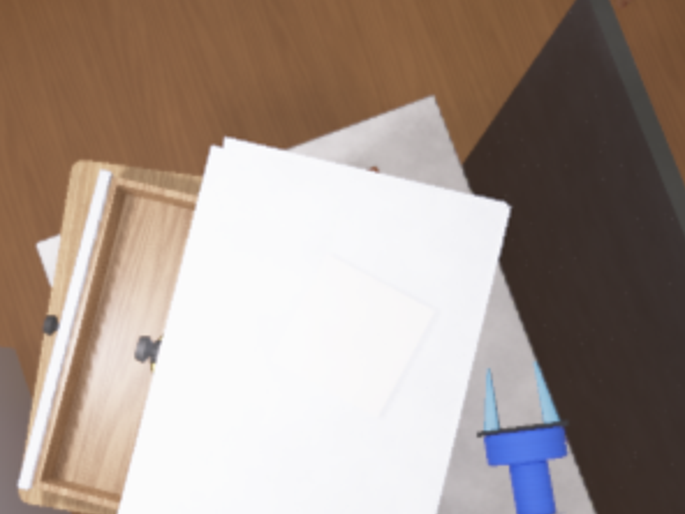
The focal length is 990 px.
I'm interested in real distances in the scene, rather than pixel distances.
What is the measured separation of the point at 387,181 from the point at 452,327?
0.143 metres

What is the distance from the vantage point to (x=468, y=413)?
1252mm

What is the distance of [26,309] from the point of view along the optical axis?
85.19 inches

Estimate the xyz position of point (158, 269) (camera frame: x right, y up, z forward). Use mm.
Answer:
(-235, -17, 1254)

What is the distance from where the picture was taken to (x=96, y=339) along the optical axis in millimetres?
1239

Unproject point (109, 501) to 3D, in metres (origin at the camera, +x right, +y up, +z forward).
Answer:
(-0.278, -0.293, 1.149)

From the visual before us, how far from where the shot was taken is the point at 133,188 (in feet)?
3.960

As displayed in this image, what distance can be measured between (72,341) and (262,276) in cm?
38.6

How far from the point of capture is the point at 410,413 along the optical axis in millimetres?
883

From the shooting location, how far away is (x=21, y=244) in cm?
218.3

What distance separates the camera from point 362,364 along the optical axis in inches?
34.82

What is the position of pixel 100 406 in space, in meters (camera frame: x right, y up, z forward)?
(-0.307, -0.190, 1.228)

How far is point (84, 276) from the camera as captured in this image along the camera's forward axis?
1176 millimetres

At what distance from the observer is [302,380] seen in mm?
883
